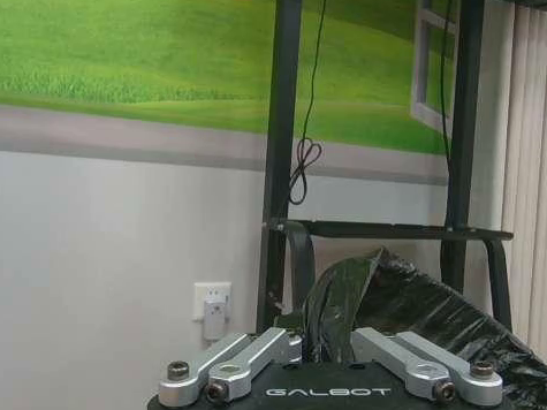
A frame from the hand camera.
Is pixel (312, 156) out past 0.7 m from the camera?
yes
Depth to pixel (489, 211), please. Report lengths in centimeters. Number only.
117.4
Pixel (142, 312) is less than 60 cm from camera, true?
no
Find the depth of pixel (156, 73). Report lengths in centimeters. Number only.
96.7
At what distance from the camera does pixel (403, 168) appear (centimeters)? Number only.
121.9
